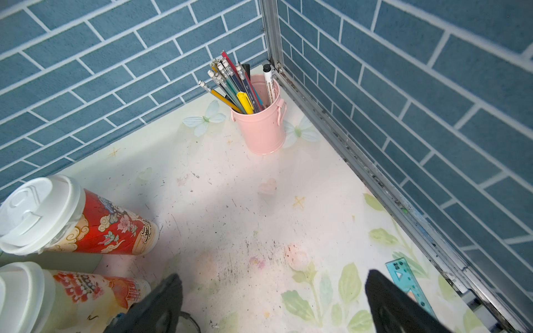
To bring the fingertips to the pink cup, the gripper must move 1.6 centimetres to the left, 0.5 centimetres up and 28.0 centimetres forward.
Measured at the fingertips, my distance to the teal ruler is 28.8 centimetres.
